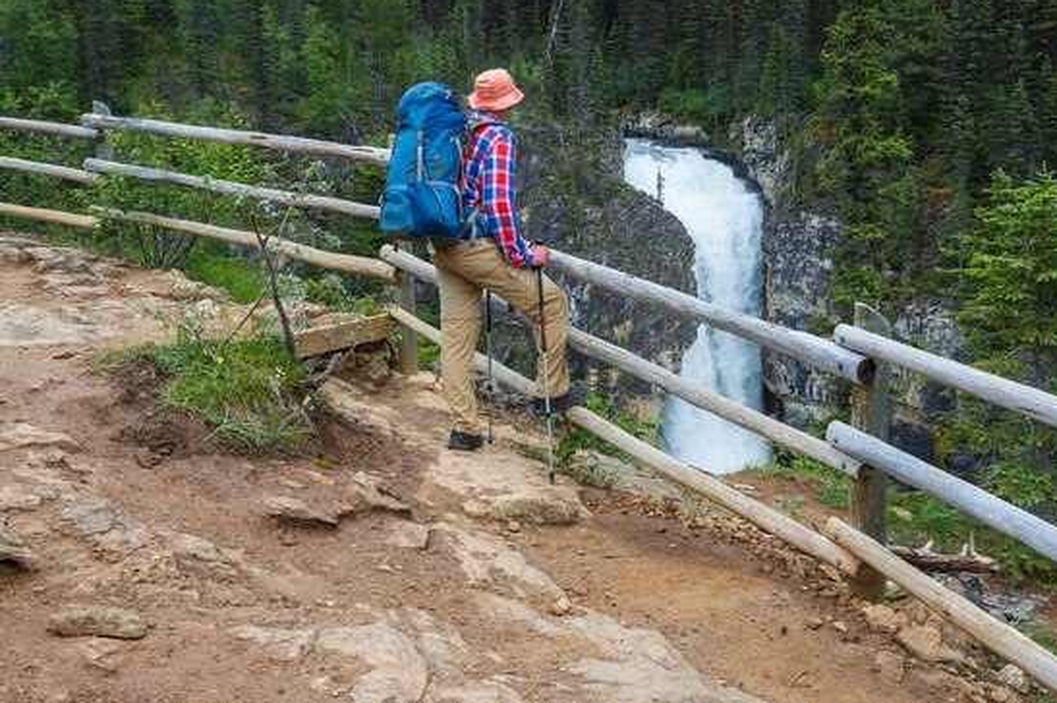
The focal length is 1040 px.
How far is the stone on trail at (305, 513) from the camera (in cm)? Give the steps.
Edges: (261, 505), (337, 518)
True size ≈ 33.0 cm
Size in the image = √((337 − 261)² + (518 − 505)²) = 77 px
Depth = focal length × true size / size in the image = 1040 × 33.0 / 77 = 445.7 cm
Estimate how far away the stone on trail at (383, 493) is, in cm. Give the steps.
Edges: (359, 471), (405, 516)
True size ≈ 30.5 cm
Size in the image = √((405 − 359)² + (516 − 471)²) = 64 px
Depth = focal length × true size / size in the image = 1040 × 30.5 / 64 = 495.6 cm
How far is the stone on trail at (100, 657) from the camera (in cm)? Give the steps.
Edges: (79, 654), (121, 654)
True size ≈ 12.7 cm
Size in the image = 121 − 79 = 42 px
Depth = focal length × true size / size in the image = 1040 × 12.7 / 42 = 314.5 cm
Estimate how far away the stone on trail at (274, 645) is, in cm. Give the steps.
Edges: (230, 631), (317, 636)
True size ≈ 27.9 cm
Size in the image = √((317 − 230)² + (636 − 631)²) = 87 px
Depth = focal length × true size / size in the image = 1040 × 27.9 / 87 = 333.5 cm
